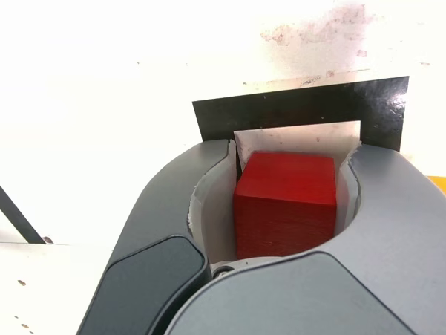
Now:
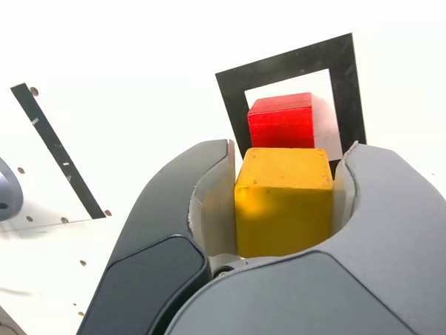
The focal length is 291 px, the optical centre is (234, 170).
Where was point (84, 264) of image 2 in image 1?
[24, 284]
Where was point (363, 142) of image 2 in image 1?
hidden
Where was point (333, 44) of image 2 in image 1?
[377, 87]
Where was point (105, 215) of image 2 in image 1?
[44, 242]
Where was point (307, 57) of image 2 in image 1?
[333, 99]
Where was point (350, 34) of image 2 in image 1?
[406, 77]
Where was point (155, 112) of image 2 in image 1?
[104, 138]
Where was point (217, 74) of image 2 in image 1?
[195, 102]
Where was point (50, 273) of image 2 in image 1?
out of view
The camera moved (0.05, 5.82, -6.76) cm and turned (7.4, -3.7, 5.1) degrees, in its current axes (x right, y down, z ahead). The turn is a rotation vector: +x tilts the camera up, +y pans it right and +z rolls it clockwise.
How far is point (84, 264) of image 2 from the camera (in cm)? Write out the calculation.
Same point in image 1: (24, 284)
Lens distortion: small
Corrected for the turn = (24, 284) rotated by (-7.4, 3.7, -5.1) degrees = (52, 342)
Shift in y = 342 - 264 = 78 px
Pixels from centre = 342 - 170 = 172 px
Depth = (focal length * move down - pixels from centre * move ahead) / shift = (291 * 5.82 - 172 * (-6.76)) / 78 = (1693.62 - (-1162.72)) / 78 = 2856.34 / 78 = 36.6 cm
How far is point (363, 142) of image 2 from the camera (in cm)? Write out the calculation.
Same point in image 1: hidden, so can't triangulate
Estimated depth ~ 21.7 cm
